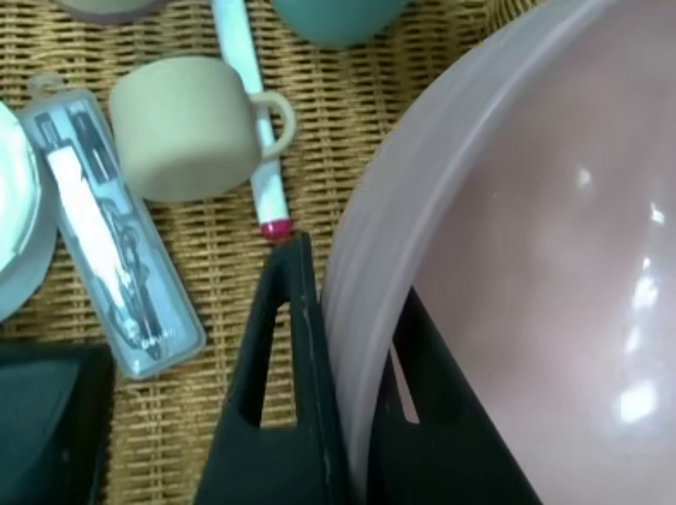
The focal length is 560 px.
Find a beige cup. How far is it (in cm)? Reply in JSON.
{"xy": [193, 153], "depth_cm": 21.0}
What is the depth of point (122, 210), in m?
0.233
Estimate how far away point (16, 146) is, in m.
0.211
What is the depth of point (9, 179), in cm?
21.4
